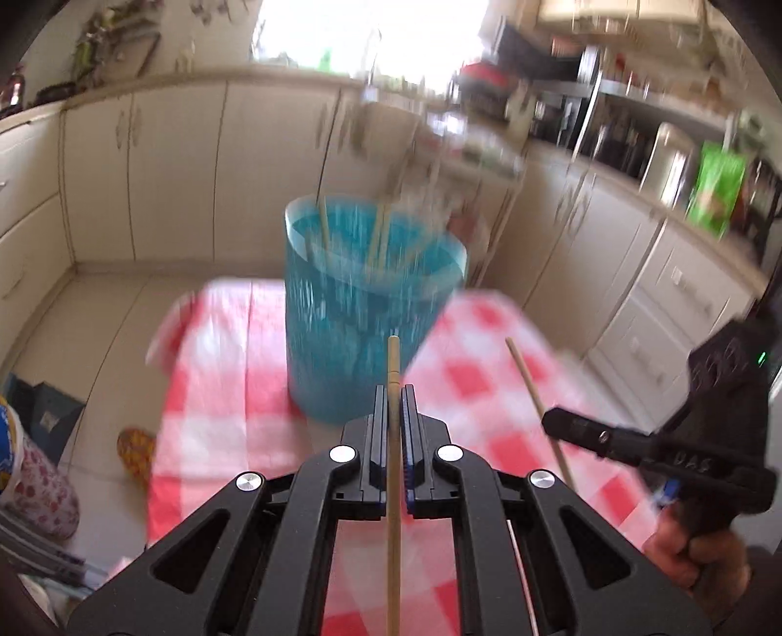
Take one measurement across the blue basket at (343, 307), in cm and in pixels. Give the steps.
Physical size: about 10.6 cm
Opposite edges: (286, 310), (441, 310)
Size in pixels = 441 - 286 = 155 px
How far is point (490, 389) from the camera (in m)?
0.34
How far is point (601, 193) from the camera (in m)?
0.70
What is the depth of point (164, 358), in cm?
35.0
